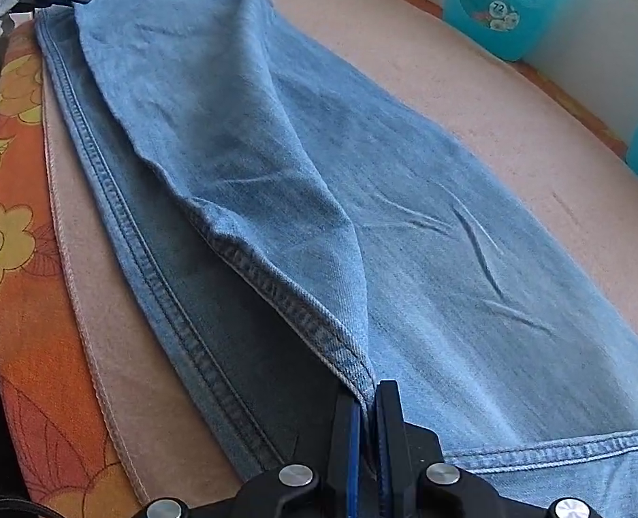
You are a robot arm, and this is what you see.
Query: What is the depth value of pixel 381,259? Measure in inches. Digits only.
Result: 8.0
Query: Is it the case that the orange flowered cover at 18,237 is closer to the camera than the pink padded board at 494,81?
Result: yep
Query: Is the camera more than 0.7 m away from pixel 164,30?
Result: nope
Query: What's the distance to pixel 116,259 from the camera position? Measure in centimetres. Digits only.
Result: 18.7
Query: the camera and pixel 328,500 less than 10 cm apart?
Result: yep
